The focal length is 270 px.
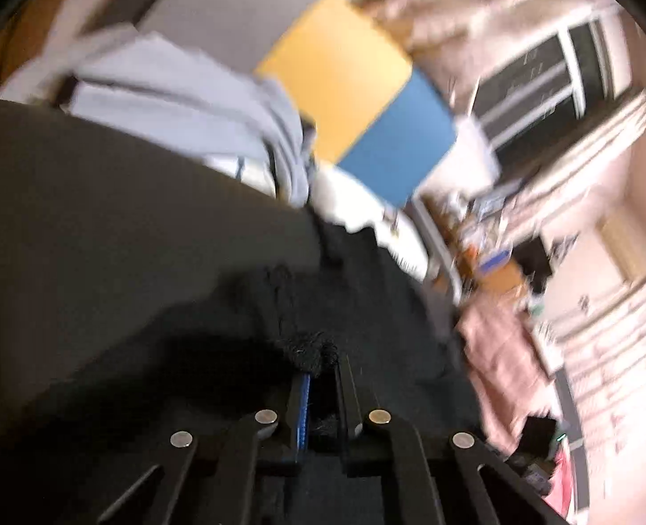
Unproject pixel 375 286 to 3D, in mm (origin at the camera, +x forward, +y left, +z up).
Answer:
(322, -63, -28)

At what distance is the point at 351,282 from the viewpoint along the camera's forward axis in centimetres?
29.2

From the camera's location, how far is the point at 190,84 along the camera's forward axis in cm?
39.8

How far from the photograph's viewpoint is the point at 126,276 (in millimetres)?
147

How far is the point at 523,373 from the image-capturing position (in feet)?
1.459

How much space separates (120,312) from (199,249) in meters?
0.085

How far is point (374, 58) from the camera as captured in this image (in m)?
0.648

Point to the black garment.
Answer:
[305,347]

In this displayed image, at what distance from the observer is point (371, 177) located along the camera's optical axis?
0.949 m

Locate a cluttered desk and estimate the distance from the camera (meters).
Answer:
(483, 247), 1.448 meters

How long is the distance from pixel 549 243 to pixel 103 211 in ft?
9.421

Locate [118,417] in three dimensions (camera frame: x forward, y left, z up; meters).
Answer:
(0.096, 0.108, -0.077)

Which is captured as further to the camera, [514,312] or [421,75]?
[421,75]

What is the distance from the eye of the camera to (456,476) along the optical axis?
4.8 cm

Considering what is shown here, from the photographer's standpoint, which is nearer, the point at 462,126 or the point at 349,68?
the point at 349,68

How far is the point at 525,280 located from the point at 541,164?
1.148 meters

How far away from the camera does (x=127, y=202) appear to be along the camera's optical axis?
6.87 inches

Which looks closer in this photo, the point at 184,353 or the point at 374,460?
the point at 374,460

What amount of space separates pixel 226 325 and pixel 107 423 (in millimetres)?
106
